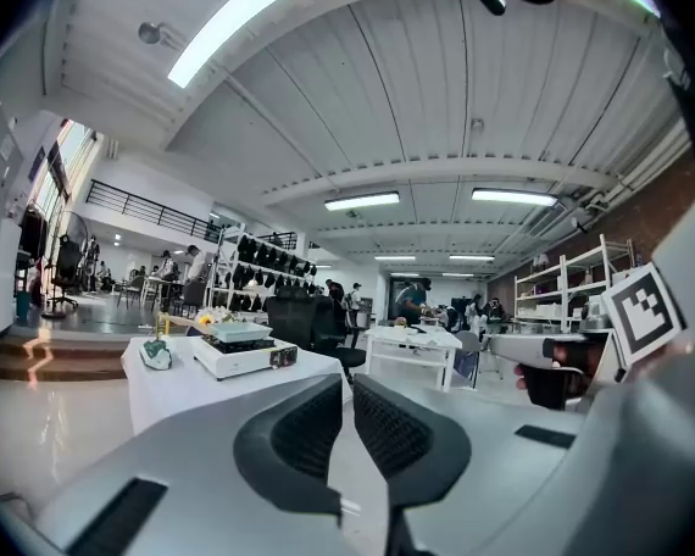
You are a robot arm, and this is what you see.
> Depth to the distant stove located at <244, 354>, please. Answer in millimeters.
Approximately 508 mm
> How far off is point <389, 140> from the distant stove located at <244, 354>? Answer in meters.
Approximately 2.408 m
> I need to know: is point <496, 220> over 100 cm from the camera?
Yes
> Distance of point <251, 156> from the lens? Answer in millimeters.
Approximately 2198 mm
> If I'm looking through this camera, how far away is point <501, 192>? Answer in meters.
Approximately 1.757 m
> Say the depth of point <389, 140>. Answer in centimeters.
Approximately 183.9 cm
